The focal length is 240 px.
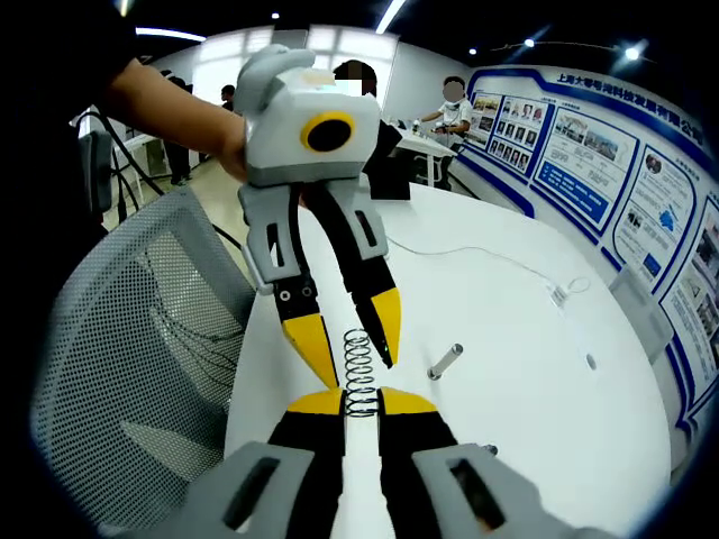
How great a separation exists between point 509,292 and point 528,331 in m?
0.094

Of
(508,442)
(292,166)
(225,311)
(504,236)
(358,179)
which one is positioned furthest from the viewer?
(504,236)

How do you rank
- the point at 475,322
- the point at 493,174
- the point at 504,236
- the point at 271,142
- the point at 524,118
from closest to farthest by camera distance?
the point at 271,142 < the point at 475,322 < the point at 504,236 < the point at 524,118 < the point at 493,174

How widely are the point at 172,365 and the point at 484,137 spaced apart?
431.0 cm

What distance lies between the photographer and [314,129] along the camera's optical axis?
94mm

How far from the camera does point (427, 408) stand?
8.0cm

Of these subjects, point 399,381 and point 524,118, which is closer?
point 399,381

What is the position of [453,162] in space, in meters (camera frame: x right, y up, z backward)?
(1.824, 2.365, -4.164)

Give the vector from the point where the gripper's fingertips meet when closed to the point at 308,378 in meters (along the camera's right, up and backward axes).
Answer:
(-0.059, -0.039, -0.093)

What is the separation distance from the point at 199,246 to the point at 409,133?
9.736 feet

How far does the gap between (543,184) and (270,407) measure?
9.963 ft

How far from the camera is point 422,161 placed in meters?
2.152

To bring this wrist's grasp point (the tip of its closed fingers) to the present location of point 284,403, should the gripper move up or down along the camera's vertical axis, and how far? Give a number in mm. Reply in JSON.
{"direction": "down", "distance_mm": 57}

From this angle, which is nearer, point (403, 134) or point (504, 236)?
point (504, 236)

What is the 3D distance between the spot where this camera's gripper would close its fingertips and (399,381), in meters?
0.123

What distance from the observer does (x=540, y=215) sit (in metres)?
2.079

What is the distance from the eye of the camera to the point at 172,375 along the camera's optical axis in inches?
6.52

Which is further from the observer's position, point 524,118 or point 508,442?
point 524,118

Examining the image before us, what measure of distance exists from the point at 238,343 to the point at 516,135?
3615 mm

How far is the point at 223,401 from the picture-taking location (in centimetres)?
21.8

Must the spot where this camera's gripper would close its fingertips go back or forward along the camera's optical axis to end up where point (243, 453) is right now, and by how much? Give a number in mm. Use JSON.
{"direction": "back", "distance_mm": 78}

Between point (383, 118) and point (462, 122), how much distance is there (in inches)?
88.12

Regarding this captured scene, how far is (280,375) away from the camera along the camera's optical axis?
21.4 cm

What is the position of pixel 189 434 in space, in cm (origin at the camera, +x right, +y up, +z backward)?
(-18.0, -16.1, -15.3)

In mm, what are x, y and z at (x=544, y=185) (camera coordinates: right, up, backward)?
(2056, 1054, -1961)

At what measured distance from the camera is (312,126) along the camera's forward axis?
0.092 m

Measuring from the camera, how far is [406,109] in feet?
11.626
